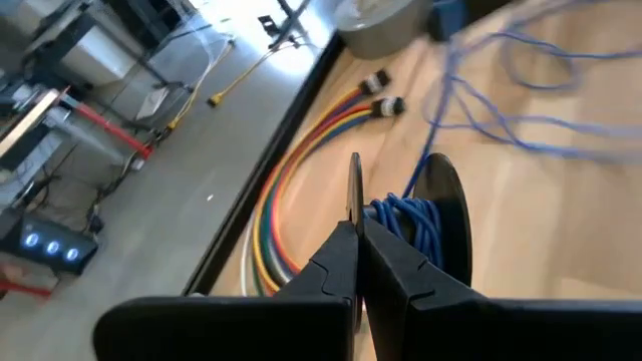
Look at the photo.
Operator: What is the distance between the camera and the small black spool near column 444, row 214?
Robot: Close to 0.13 m.
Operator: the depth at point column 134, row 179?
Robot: 2.61 m, roughly.
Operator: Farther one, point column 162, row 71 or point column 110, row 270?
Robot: Point column 162, row 71 is deeper.
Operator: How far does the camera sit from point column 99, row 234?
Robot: I'd say 2.38 m.
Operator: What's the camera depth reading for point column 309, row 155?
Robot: Close to 0.42 m.
